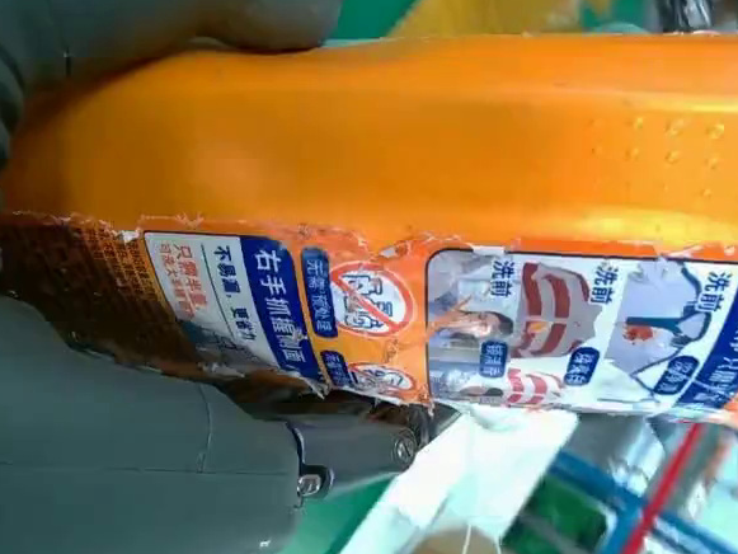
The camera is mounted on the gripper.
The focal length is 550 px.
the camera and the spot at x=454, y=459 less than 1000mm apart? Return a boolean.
True

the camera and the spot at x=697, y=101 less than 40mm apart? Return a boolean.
False

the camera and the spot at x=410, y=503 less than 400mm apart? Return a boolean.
False

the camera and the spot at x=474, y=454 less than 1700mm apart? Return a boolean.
True

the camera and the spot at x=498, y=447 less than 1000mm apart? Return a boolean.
True

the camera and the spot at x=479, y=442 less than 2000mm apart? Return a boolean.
True

